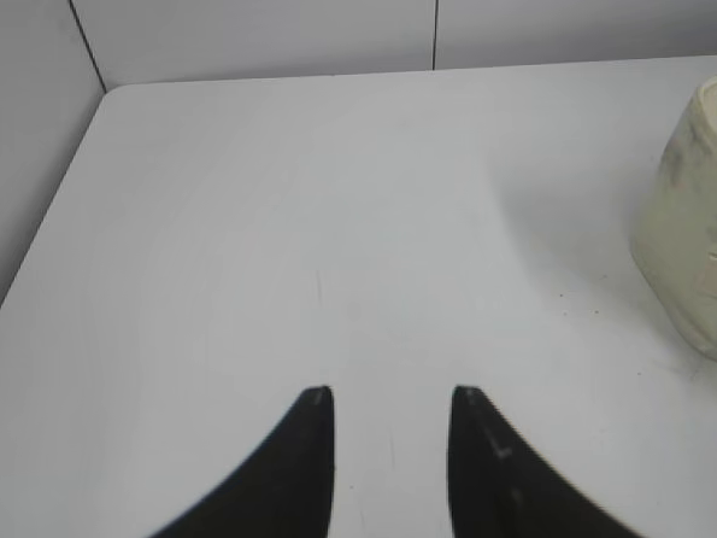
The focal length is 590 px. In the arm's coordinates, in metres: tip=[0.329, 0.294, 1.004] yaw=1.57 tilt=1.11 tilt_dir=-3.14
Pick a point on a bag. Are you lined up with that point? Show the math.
Bag: at (701, 229)
Going straight down, the gripper lands: below the image
Error right in the image ≈ 0.198 m
Error up in the image ≈ 0.218 m
Image right, in the arm's axes = (cos(yaw), sin(yaw)) = (cos(1.57), sin(1.57)) = (0.001, 1.000)
Image up, in the arm's axes = (-sin(yaw), cos(yaw)) = (-1.000, 0.001)
Move = error right × image right + error up × image up = 0.198 × (0.001, 1.000) + 0.218 × (-1.000, 0.001) = (-0.218, 0.198) m
Goal = tip + move = (0.329, 0.294) + (-0.218, 0.198) = (0.111, 0.492) m
Length of the move = √((-0.218)² + 0.198²) = 0.294 m
Lined up (within 0.02 m)? 0.294 ≥ 0.02, so no
